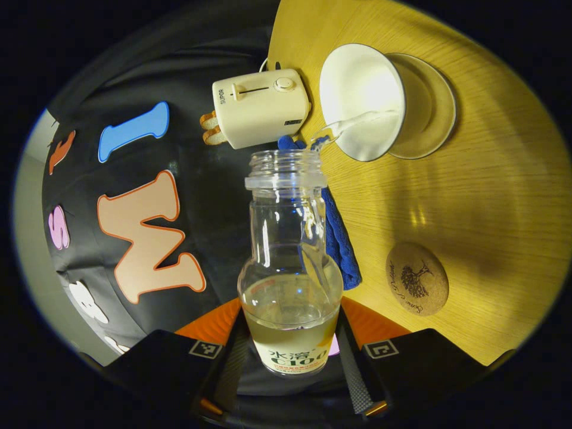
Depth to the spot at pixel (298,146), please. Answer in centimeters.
37 centimeters

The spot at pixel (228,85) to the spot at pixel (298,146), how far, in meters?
0.20 meters

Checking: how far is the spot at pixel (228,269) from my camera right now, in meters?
0.48 meters

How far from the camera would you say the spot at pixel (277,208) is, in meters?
0.08 meters

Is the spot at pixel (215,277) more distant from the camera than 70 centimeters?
no

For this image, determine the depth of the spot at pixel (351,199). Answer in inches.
11 inches

